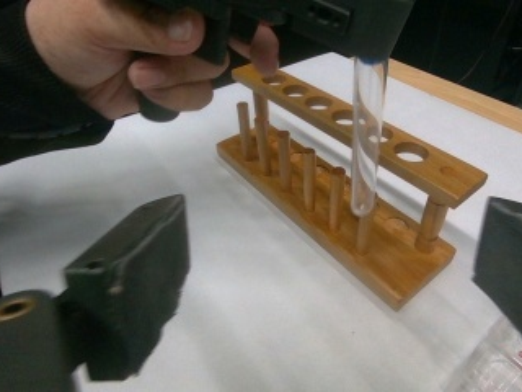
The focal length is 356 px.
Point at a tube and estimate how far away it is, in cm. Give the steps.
Position in the image: (367, 129)
Endpoints: (353, 136), (380, 138)
Size in pixels = sqrt((380 - 353)^2 + (138 - 136)^2) = 27 px
True size: about 1.3 cm
Distance = focal length * true size / size in pixels = 356 * 1.3 / 27 = 17.1 cm
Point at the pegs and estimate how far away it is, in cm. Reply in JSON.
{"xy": [310, 175], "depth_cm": 27.0}
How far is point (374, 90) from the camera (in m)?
0.153
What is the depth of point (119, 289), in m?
0.063
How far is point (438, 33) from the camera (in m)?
1.400
